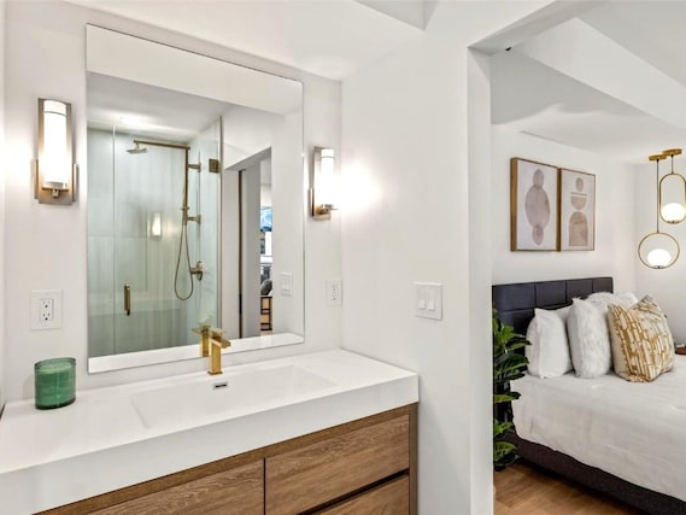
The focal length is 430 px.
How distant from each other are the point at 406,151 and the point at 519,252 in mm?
1846

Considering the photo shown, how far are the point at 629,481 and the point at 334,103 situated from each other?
233 centimetres

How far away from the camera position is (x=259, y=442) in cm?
116

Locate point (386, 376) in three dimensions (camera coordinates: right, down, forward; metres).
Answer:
(0.15, 0.42, 1.51)

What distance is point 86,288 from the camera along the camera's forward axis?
4.50ft

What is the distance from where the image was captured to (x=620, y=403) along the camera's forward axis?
223 centimetres

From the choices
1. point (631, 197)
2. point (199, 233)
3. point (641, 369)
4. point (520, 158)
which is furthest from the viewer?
point (631, 197)

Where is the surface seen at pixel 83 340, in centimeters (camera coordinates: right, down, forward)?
(-83, 27, 137)

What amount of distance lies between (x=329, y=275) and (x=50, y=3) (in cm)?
136

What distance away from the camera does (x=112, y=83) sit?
1446mm

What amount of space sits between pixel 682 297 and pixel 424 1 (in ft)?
13.1

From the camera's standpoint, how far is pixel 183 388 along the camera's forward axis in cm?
143

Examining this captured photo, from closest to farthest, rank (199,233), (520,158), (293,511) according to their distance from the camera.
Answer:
(293,511) → (199,233) → (520,158)

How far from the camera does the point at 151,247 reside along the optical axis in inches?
60.6

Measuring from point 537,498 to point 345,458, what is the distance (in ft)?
5.36

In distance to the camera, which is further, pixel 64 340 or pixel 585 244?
pixel 585 244

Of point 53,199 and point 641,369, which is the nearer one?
point 53,199

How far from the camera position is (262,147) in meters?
1.82

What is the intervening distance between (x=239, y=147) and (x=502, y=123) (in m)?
1.94

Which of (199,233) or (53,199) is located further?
(199,233)

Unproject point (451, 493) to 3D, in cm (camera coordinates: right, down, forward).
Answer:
(37, 80, 145)

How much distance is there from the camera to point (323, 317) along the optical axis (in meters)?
1.91

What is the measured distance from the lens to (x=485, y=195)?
1418mm
